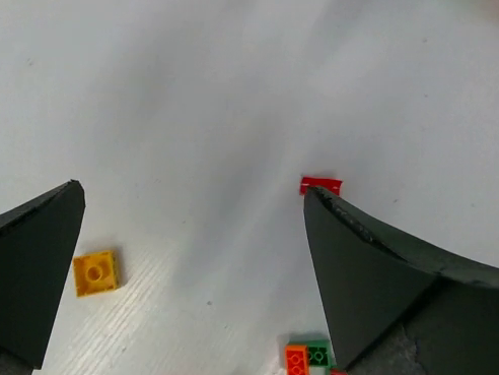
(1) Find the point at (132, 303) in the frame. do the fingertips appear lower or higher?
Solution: Higher
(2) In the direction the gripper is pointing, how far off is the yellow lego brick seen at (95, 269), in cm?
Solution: 4.5 centimeters
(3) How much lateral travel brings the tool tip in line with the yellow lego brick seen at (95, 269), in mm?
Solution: Left by 87 millimeters
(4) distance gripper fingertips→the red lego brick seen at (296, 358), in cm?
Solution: 22.5 centimeters
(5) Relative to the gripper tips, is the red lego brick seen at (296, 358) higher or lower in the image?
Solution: Lower
